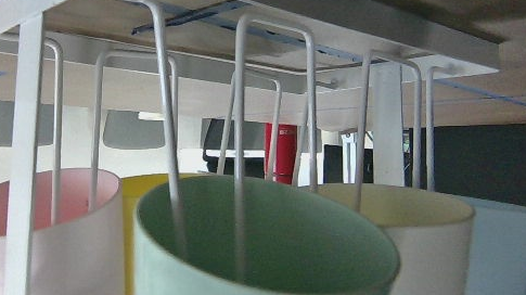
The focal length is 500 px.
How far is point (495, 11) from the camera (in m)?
0.202
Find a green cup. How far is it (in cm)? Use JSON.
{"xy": [316, 266], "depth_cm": 17.9}
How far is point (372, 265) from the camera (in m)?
0.157
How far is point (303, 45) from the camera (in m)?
0.272
